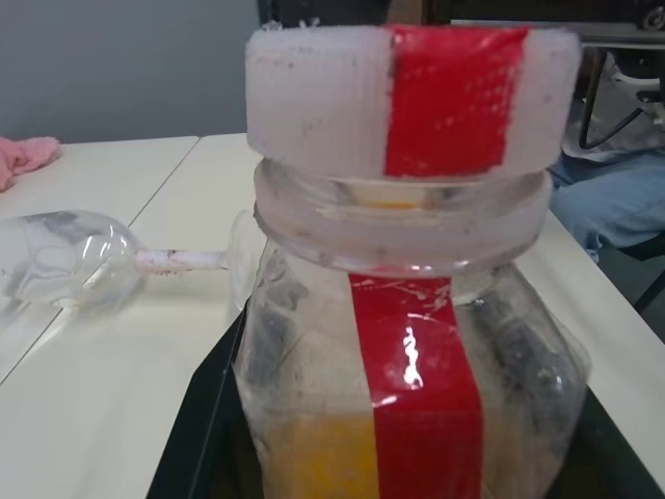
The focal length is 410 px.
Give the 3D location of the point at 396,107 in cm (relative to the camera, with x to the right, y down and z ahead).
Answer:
(1.0, -2.2, 6.2)

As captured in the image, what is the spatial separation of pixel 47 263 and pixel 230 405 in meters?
0.291

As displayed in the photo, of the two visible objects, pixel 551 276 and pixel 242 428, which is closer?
pixel 242 428

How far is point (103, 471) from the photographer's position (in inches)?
7.93

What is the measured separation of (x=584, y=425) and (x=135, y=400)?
9.33 inches

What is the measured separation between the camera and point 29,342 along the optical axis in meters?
0.280

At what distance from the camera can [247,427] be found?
0.208 feet

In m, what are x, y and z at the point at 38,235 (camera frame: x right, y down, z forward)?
(-0.207, -0.011, 0.286)

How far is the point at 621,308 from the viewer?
10.49 inches

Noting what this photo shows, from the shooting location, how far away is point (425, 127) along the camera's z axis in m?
0.063

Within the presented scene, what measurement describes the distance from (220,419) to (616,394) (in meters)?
0.233

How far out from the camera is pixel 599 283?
288 millimetres

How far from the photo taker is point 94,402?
23.6cm

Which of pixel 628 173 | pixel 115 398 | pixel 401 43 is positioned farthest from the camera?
pixel 628 173

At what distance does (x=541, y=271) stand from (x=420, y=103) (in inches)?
11.08

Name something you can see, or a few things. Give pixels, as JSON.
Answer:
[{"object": "clear stemmed wine glass", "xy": [74, 259]}]

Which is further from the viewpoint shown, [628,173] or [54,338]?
[628,173]

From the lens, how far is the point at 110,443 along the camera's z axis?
21.4 cm
